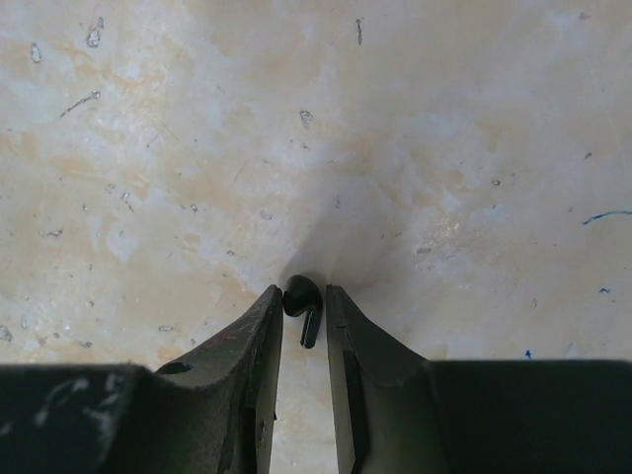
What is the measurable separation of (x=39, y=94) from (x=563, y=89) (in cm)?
18.2

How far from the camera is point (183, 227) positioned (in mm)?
151

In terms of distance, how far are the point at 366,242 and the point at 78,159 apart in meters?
0.115

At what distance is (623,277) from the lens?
13.4 centimetres

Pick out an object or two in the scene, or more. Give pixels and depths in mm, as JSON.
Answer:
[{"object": "black earbud", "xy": [298, 294], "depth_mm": 148}, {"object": "table", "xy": [415, 148], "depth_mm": 130}]

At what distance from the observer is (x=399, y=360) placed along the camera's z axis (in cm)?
7.7

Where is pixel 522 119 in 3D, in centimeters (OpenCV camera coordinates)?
(6.6, -3.8, 12.3)

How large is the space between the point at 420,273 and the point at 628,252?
0.230 ft

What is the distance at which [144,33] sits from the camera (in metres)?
0.130

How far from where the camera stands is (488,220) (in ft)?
0.441

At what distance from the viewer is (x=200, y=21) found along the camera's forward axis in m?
0.127

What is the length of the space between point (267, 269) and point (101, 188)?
73 mm

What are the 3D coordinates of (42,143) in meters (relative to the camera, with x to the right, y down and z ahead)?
(-0.106, -0.037, 0.148)

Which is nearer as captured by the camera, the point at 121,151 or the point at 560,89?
the point at 560,89

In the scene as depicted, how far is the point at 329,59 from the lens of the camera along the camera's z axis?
0.125 metres

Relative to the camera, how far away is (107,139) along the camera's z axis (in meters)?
0.144

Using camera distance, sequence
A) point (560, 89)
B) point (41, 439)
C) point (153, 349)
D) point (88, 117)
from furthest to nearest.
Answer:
point (153, 349)
point (88, 117)
point (560, 89)
point (41, 439)

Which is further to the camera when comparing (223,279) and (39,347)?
(39,347)
